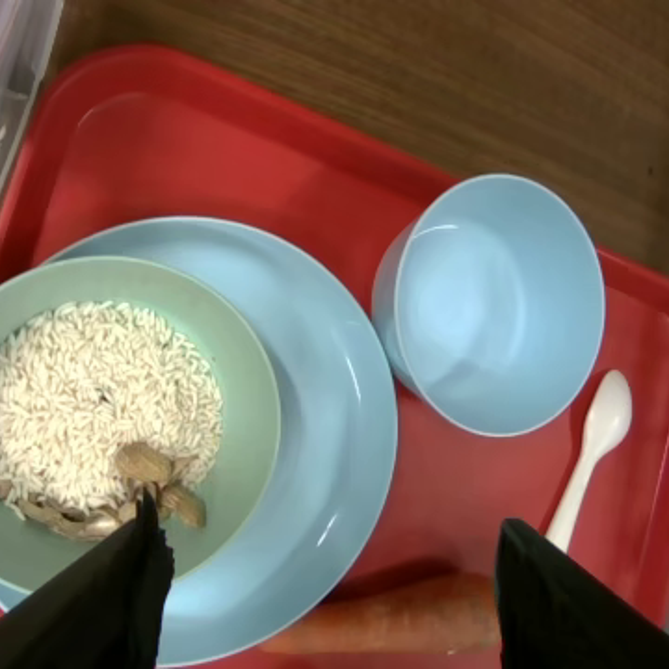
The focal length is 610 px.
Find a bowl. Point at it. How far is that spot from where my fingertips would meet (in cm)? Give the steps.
Where the fingertips would meet: at (325, 550), depth ~ 9.5 cm
Bowl: at (489, 277), depth ~ 32.5 cm
Ahead = object depth - fingertip depth = 32.5 - 9.5 = 23.0 cm
Right of the fingertips ~ 8.6 cm
Down from the fingertips ~ -6.5 cm
Distance = sqrt(ahead**2 + right**2 + down**2) = sqrt(23.0**2 + 8.6**2 + (-6.5)**2) = 25.4 cm
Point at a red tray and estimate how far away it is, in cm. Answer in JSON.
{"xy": [158, 140], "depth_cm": 25.7}
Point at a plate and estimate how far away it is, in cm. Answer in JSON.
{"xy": [275, 573], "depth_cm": 27.6}
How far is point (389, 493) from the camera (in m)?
0.306
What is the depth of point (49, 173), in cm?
23.6
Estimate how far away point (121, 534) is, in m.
0.084
